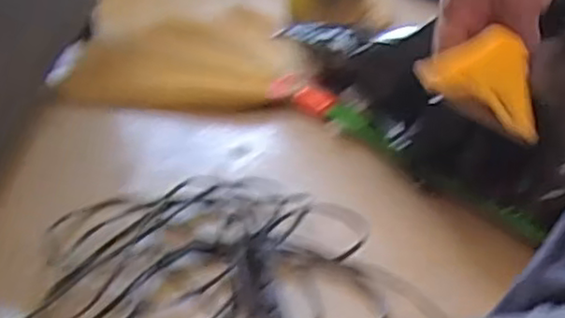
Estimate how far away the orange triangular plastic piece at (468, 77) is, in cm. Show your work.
Edge pixels: (416, 63), (538, 137)
Actual size ≈ 7.7 cm
Apparent size = √((538 − 416)² + (137 − 63)²) = 143 px
Focal length ≈ 670 px
Depth = focal length × actual size / apparent size = 670 × 7.7 / 143 = 36.1 cm
